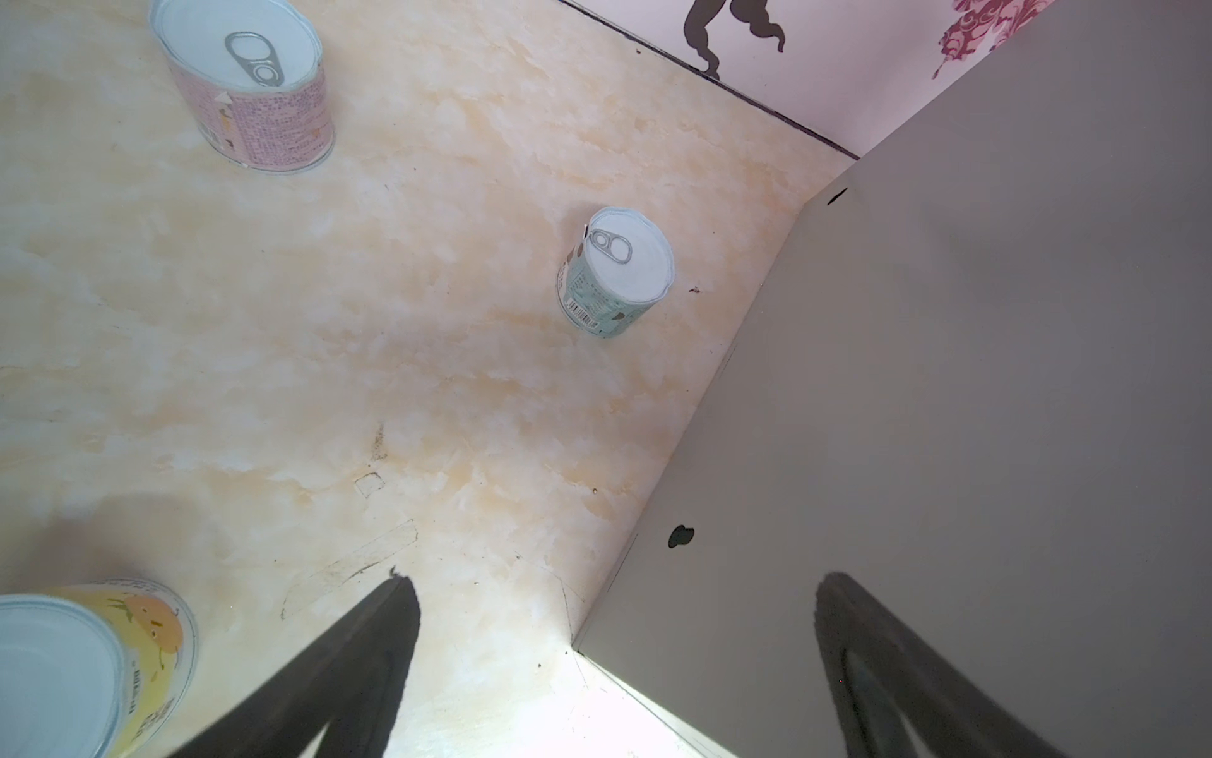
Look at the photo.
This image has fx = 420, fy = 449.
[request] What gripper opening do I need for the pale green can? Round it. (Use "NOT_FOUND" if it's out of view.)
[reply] 3 inches
